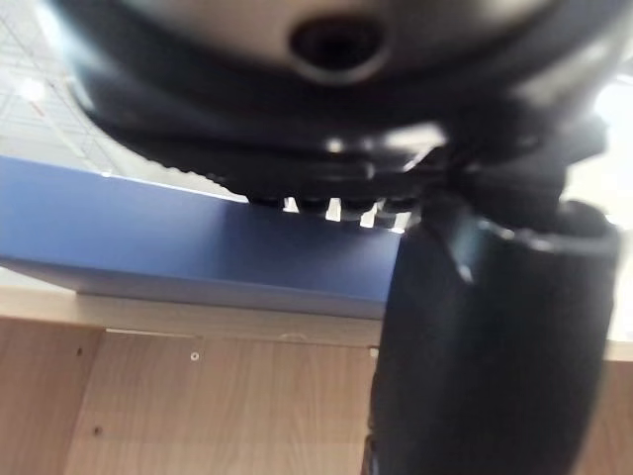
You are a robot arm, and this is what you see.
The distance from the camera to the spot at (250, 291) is 9.2 cm.
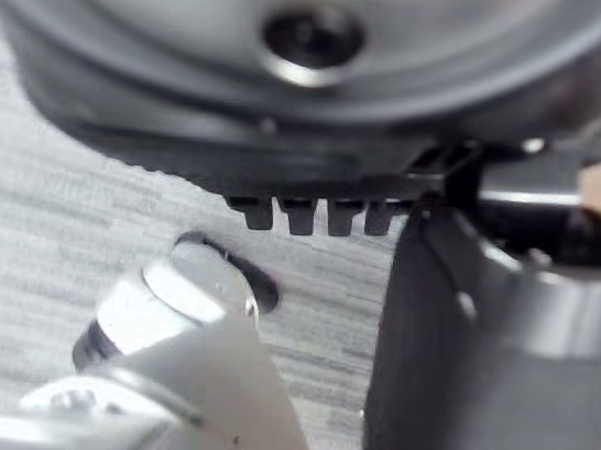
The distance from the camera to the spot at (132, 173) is 57.0 cm.
